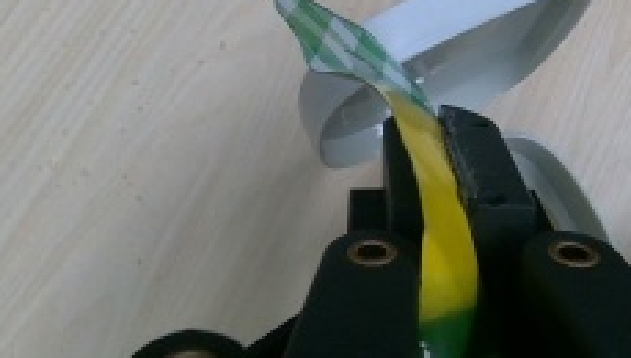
Kindly provide the distance between point [332, 312] and point [252, 152]. Measure in cm. Digits only.
23.7

Give a pixel on the yellow strip, and its distance along the optical axis in cm.
[439, 229], 8.1cm

